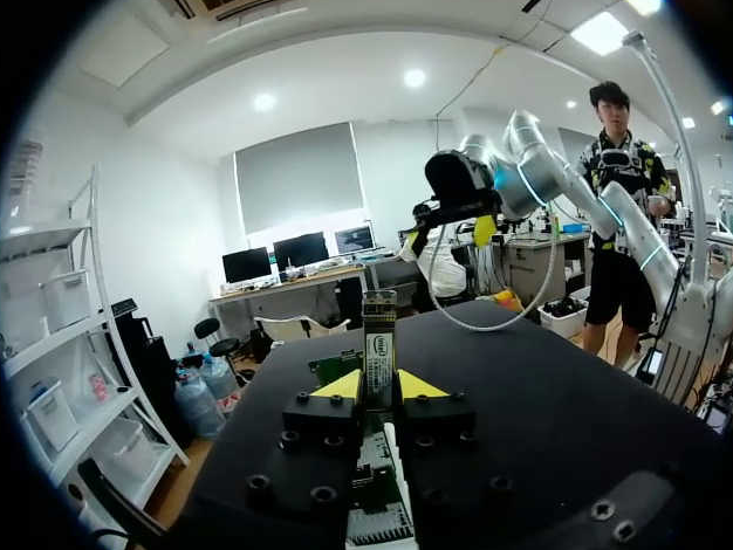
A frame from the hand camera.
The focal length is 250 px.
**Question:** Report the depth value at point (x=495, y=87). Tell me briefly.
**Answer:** About 7 feet.

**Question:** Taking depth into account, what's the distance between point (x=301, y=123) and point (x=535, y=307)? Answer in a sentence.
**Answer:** I get 11 feet.

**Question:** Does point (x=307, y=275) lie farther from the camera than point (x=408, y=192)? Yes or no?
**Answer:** No.

